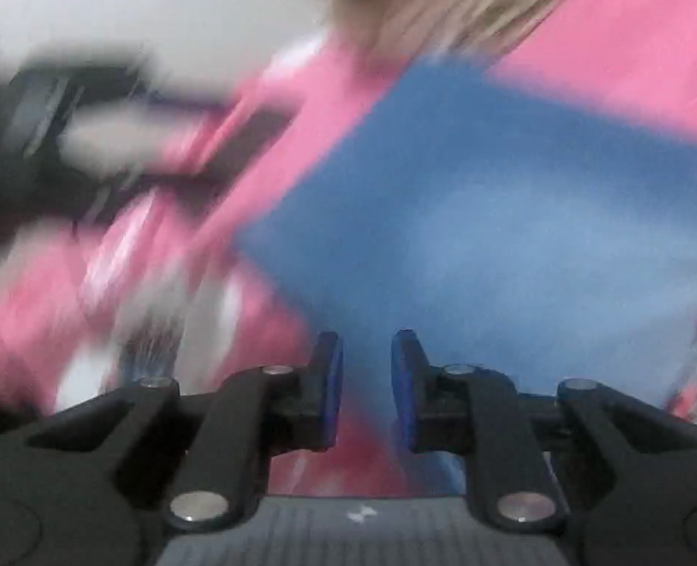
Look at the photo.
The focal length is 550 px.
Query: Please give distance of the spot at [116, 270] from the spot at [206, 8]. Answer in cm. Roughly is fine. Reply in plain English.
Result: The distance of the spot at [116, 270] from the spot at [206, 8] is about 82 cm.
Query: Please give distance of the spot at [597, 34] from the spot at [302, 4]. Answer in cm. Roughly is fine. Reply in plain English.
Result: The distance of the spot at [597, 34] from the spot at [302, 4] is about 96 cm.
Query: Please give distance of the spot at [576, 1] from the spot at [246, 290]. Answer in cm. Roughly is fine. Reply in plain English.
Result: The distance of the spot at [576, 1] from the spot at [246, 290] is about 38 cm.
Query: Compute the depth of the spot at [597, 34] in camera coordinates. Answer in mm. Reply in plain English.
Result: The distance between the lens and the spot at [597, 34] is 382 mm.
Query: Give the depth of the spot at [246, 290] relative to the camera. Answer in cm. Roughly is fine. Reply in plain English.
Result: In this image, the depth of the spot at [246, 290] is roughly 43 cm.
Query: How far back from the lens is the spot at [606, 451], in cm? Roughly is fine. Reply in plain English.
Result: The range from the camera to the spot at [606, 451] is 7 cm.
